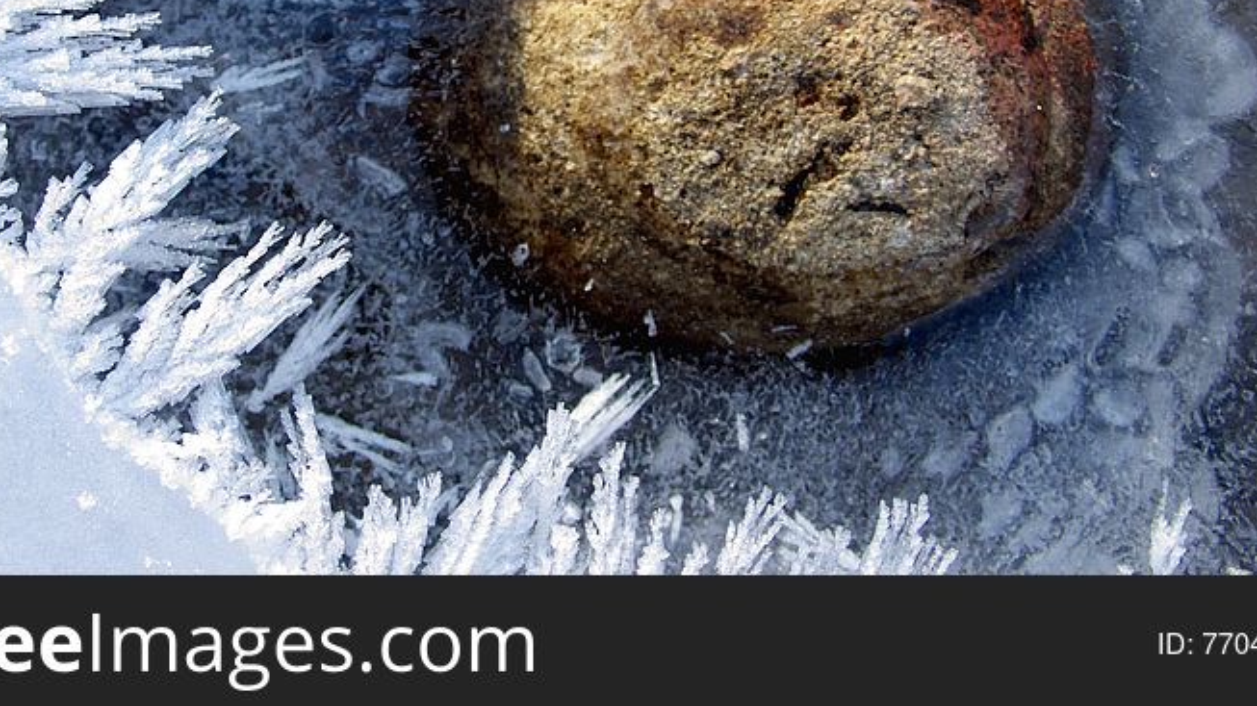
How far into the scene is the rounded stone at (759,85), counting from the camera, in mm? Roughly 512 mm from the viewpoint.
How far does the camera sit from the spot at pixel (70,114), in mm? Its depth is about 561 mm.
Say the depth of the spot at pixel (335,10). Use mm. The camera is 569 mm from the spot at pixel (335,10).
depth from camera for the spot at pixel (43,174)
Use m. About 0.565 m.
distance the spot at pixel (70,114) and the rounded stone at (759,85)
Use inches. Looks like 8.5 in.
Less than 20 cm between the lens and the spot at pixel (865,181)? No.
